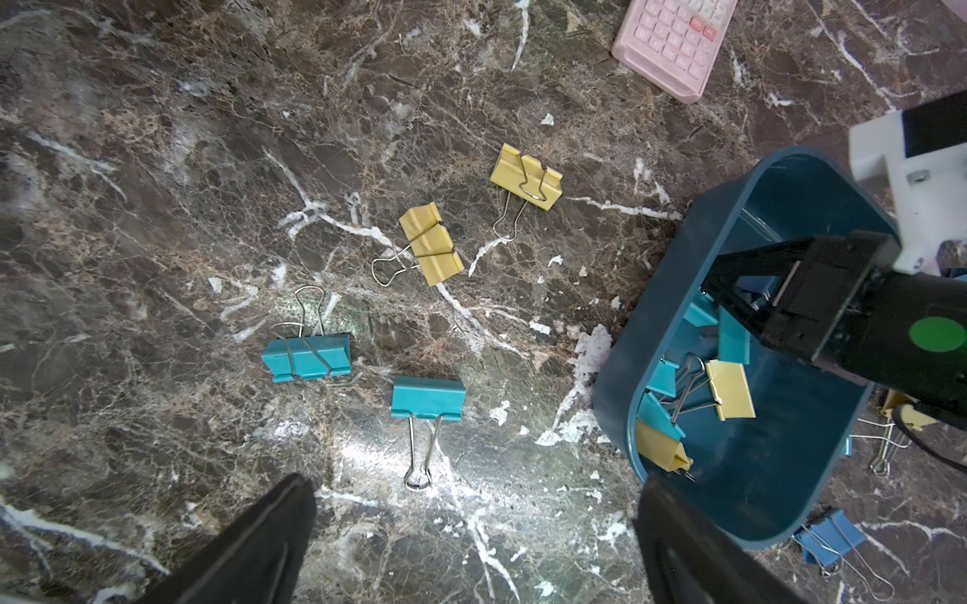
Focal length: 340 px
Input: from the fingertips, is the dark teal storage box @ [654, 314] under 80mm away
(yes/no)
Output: no
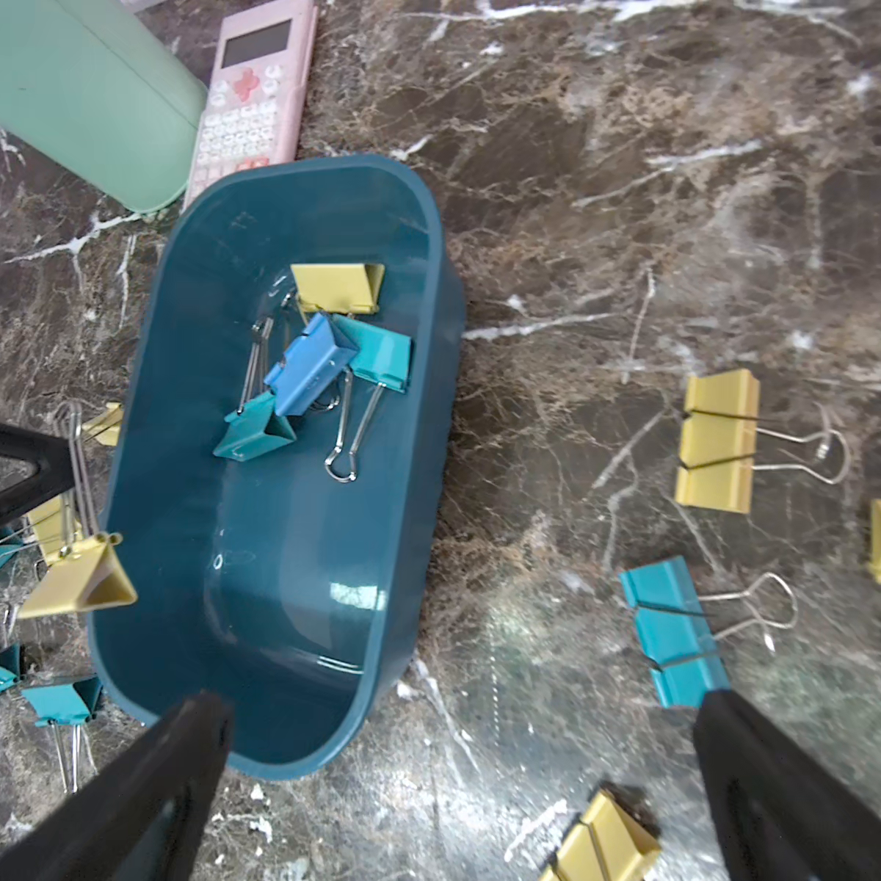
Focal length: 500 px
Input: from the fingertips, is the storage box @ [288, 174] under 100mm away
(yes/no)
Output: no
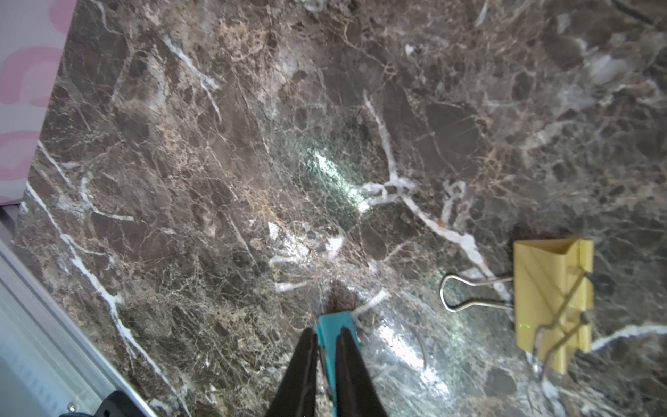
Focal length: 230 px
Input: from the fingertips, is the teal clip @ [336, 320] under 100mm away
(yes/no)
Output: yes
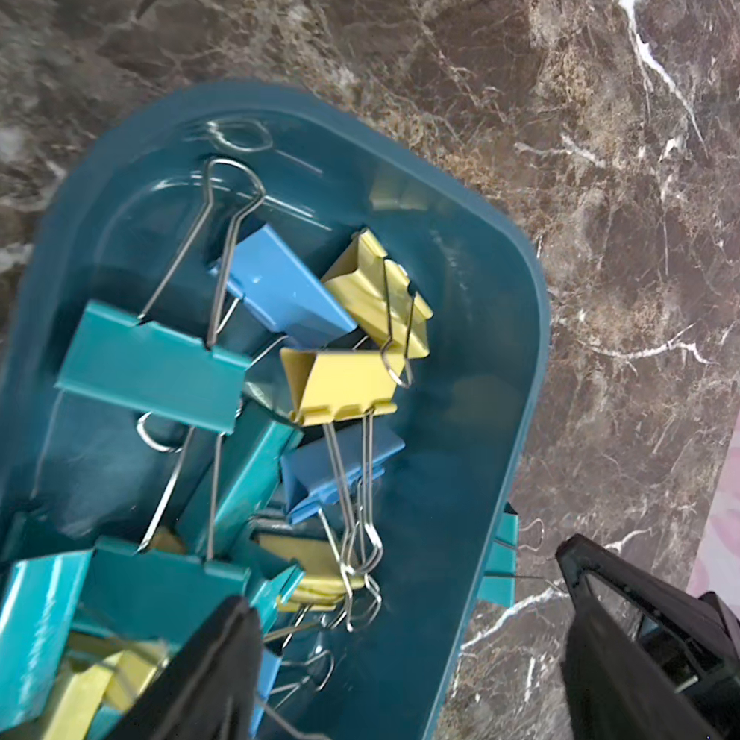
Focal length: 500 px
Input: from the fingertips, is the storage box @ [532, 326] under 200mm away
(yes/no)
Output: yes
